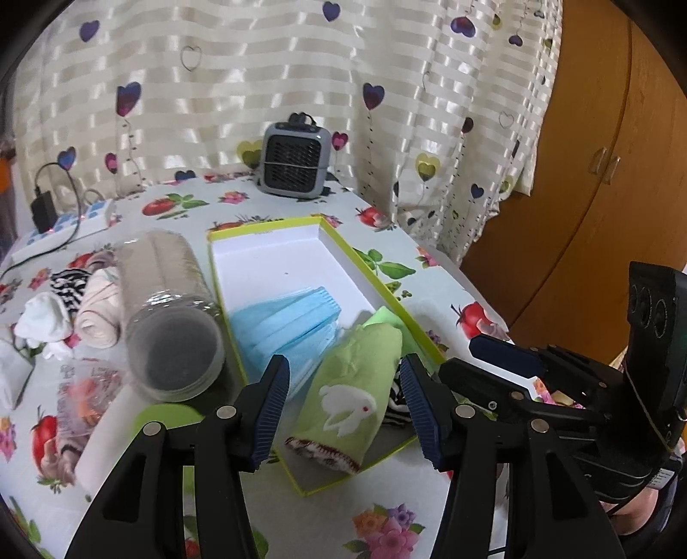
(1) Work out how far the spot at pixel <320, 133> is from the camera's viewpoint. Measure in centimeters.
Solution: 37.5 cm
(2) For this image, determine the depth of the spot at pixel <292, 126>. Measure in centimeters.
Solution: 37.1 cm
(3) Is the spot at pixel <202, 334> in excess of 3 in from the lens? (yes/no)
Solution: Yes
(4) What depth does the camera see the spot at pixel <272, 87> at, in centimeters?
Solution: 39.4 cm
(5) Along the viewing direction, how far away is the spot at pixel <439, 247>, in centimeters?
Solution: 98.8 cm
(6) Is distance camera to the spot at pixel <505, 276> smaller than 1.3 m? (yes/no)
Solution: Yes
